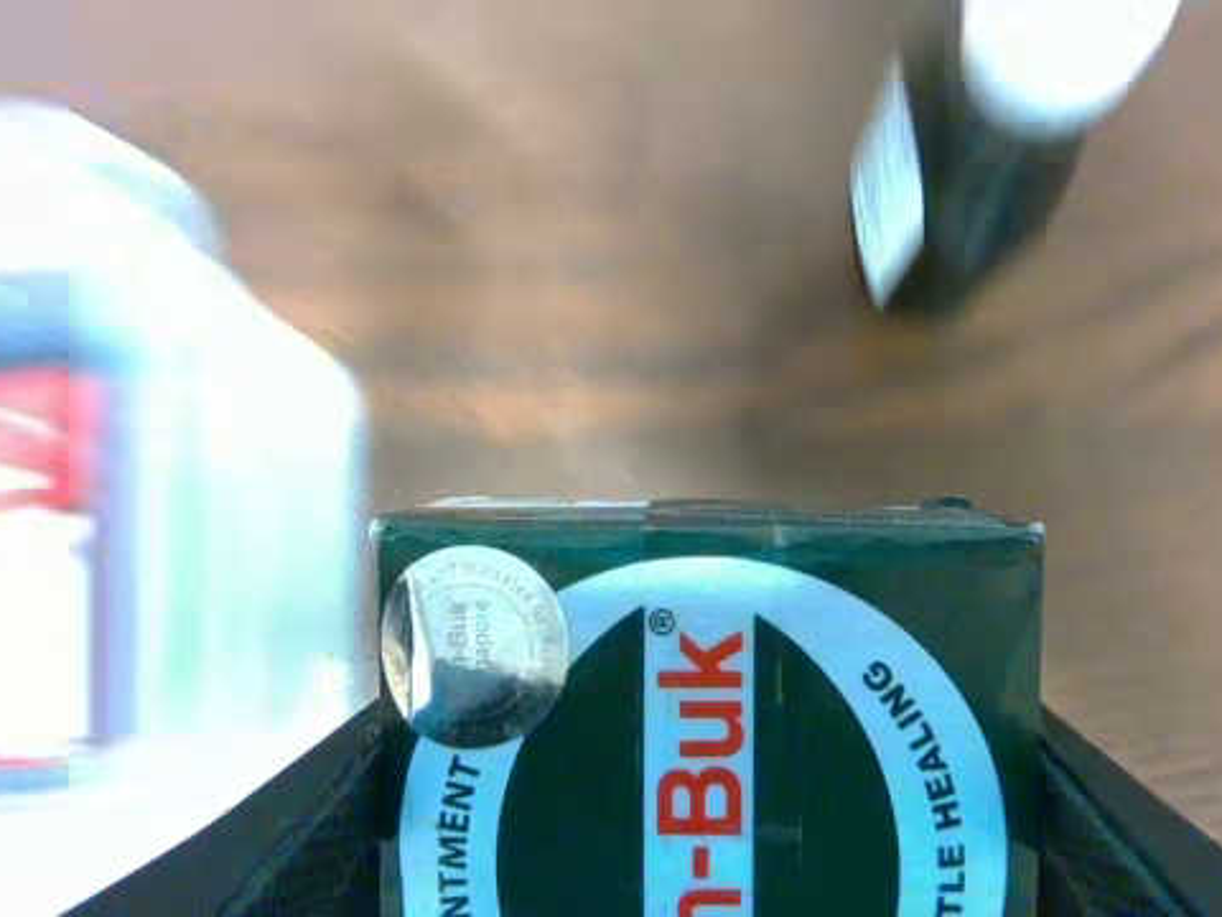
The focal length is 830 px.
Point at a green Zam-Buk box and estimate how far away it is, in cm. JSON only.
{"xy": [711, 709], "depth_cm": 7.3}
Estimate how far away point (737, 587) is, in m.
0.07
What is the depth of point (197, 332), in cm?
23.3
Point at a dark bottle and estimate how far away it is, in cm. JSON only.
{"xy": [1001, 87], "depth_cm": 13.7}
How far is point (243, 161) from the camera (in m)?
0.24
